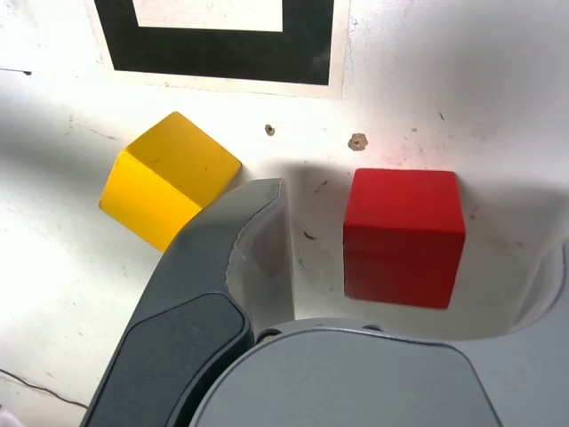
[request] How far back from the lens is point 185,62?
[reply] 14.5 cm
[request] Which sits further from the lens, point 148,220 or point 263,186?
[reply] point 148,220
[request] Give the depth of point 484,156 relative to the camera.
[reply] 13.4 cm
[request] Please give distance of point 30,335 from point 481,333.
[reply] 45.0 cm
